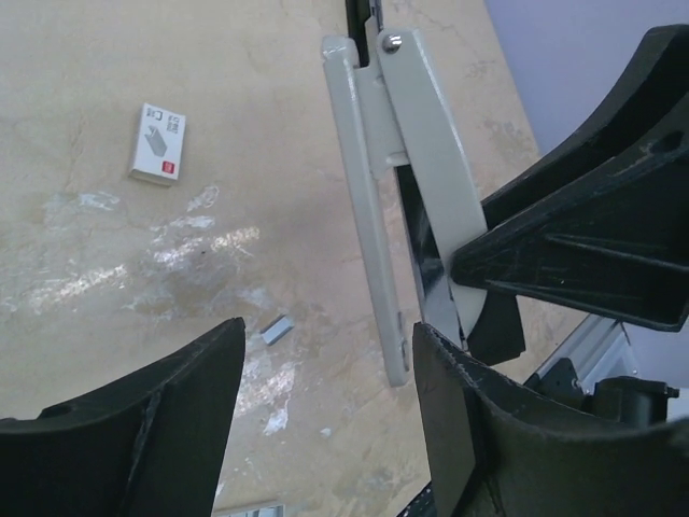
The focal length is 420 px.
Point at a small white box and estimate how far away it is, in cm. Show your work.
Pixel: (158, 143)
Edges: (152, 181), (166, 111)
Span in pixels = sqrt((166 - 152)**2 + (181 - 111)**2) = 71 px
Physical span ~ 5.4 cm
Depth = focal length * physical span / span in pixels = 420 * 5.4 / 71 = 31.9 cm
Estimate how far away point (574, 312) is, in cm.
63.5
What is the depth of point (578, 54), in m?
0.609
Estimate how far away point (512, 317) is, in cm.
17.8
